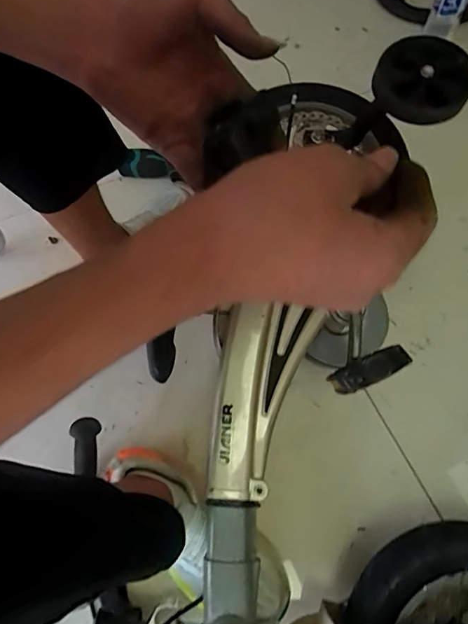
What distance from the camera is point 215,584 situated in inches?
20.44

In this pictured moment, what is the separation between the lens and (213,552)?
0.526m

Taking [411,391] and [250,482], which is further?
[411,391]

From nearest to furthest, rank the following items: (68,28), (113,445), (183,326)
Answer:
(68,28)
(113,445)
(183,326)

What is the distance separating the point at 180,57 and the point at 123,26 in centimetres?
3.7

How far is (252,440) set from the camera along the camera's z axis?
0.548 metres

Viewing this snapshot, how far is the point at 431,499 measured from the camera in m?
0.640

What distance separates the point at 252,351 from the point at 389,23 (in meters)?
1.045

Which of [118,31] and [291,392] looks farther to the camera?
[291,392]

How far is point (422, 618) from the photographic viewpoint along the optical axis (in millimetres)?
553

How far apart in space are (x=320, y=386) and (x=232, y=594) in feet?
0.964

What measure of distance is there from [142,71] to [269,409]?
0.415 m

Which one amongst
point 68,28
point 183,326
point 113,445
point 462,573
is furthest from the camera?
point 183,326

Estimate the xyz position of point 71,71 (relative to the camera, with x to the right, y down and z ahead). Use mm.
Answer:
(-99, -146, 247)

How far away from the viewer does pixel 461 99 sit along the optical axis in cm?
43.9

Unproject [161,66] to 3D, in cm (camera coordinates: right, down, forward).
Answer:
(-4.4, -14.8, 24.5)

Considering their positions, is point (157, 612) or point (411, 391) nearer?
point (157, 612)

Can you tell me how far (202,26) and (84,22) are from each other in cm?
7.0

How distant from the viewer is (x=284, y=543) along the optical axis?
2.478 feet

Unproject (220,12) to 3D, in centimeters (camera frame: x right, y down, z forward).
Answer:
(-0.8, -16.7, 22.4)

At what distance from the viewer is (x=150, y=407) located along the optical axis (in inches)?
27.70

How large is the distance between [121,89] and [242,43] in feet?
0.258

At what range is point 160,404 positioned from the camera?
706 mm
